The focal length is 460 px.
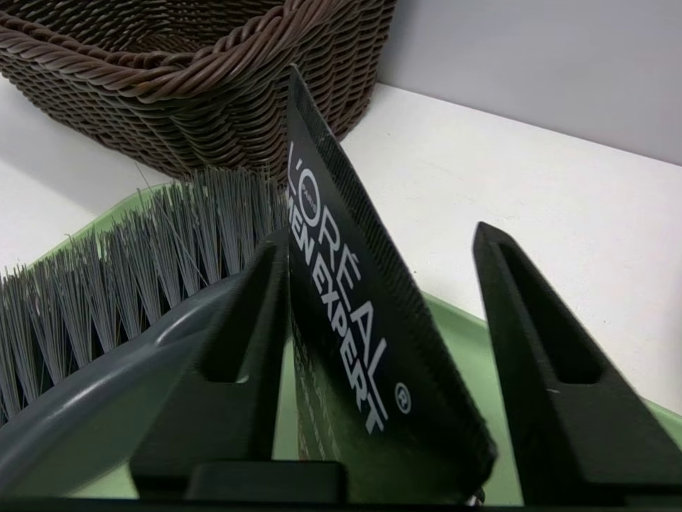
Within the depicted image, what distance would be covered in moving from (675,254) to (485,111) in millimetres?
159

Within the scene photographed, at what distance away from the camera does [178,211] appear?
172 mm

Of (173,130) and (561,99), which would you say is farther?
(561,99)

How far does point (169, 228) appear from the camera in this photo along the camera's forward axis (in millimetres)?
170

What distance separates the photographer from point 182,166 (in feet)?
0.85

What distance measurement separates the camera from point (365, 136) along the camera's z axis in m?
0.33

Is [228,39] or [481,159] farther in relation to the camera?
[481,159]

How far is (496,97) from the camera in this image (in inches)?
12.80

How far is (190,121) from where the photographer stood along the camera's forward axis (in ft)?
0.67

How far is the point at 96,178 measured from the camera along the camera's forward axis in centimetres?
30.9

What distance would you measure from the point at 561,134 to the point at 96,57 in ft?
0.92

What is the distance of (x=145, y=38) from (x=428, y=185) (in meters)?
0.34

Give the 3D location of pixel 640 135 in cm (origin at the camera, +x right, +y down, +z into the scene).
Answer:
(18.4, -7.4, 28.3)

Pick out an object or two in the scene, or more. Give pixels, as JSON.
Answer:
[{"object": "tube", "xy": [346, 334]}]

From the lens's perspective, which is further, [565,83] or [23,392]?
[565,83]

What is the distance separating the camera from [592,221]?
0.849ft

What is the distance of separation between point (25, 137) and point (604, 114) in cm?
41.3

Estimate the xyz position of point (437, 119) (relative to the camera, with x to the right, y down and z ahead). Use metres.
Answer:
(0.070, -0.099, 0.339)
